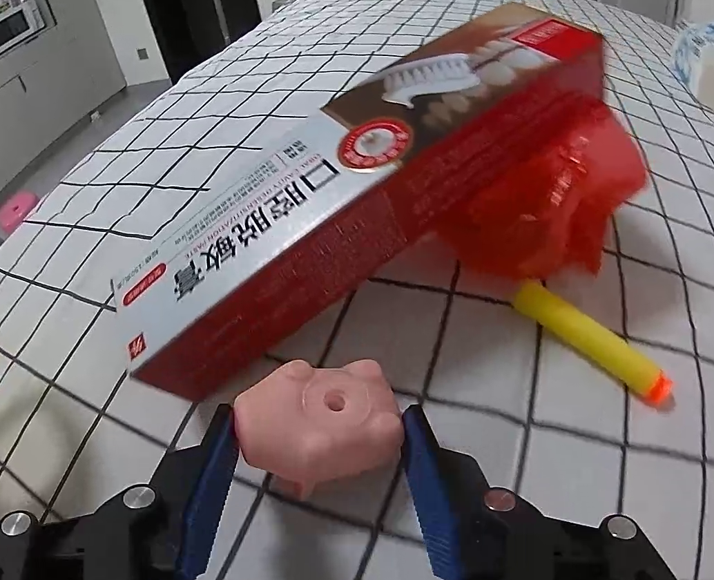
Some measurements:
**Quick one: depth of the yellow foam dart at (586,340)?
(A) 137 mm (B) 63 mm**
(A)

**depth of the crumpled red bag at (558,195)
(A) 17 mm (B) 129 mm (C) 33 mm (D) 66 mm**
(B)

**Depth to the small pink pig-shaped toy at (324,402), please.
(A) 148 mm (B) 104 mm (C) 210 mm**
(B)

**Which sits in front relative to the camera, the spot at (502,381) or the spot at (101,153)?
(A) the spot at (101,153) (B) the spot at (502,381)**
(B)

**Guess how far the spot at (163,123) is from the lens.
(A) 319 mm (B) 494 mm**
(A)

**How much extra depth does the spot at (36,295) have over the spot at (284,217)?
(A) 70 mm (B) 35 mm**
(A)

**For this image, determine the depth of the spot at (220,462).
(A) 47 mm (B) 88 mm (C) 25 mm (D) 165 mm**
(B)

